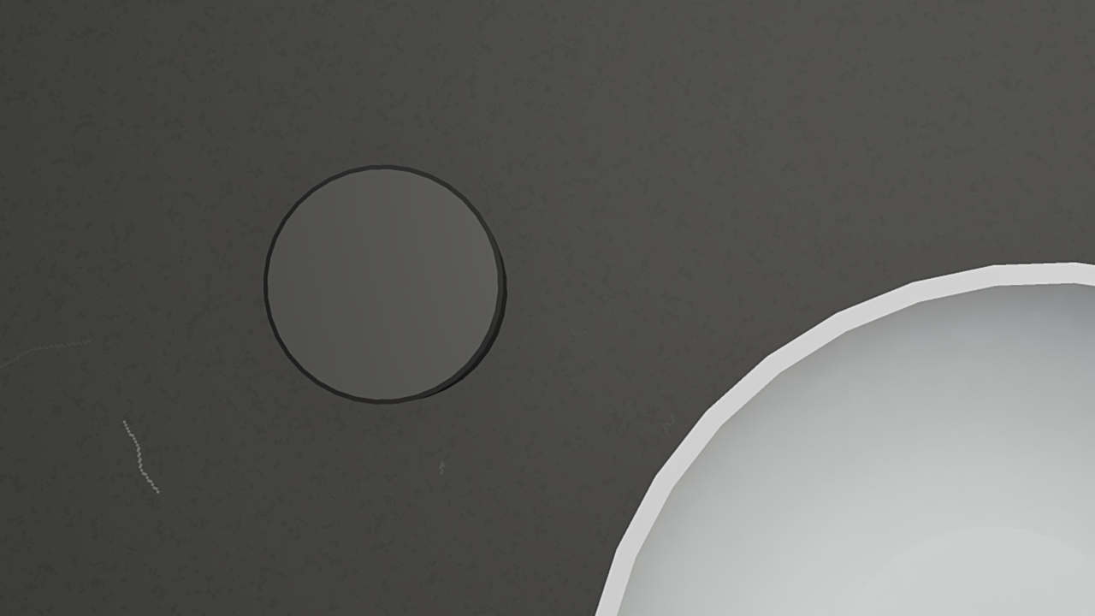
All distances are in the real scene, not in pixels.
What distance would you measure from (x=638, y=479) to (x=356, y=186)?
0.234 feet

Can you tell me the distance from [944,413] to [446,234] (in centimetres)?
8.7

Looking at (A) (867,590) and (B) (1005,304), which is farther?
(A) (867,590)

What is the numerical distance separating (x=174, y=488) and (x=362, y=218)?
62mm

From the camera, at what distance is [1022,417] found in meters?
0.339

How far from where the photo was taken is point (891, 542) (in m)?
0.345

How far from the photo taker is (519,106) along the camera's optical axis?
352 mm

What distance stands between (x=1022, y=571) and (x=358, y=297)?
0.120 meters

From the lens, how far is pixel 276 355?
351 mm

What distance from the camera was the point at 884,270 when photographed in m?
0.351

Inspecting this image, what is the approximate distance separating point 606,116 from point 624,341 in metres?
0.039

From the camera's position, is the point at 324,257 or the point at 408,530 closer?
the point at 324,257

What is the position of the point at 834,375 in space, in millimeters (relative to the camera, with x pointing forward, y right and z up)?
(322, 45, -10)

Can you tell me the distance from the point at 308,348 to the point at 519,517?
51 mm

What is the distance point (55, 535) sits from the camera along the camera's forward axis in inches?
13.79

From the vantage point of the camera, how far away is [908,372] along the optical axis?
0.329 meters

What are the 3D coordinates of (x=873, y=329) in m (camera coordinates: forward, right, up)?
(0.312, 0.049, -0.003)

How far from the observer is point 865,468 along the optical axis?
0.341m

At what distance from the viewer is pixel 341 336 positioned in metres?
0.324

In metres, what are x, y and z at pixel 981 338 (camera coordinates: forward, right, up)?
(0.325, 0.068, -0.005)
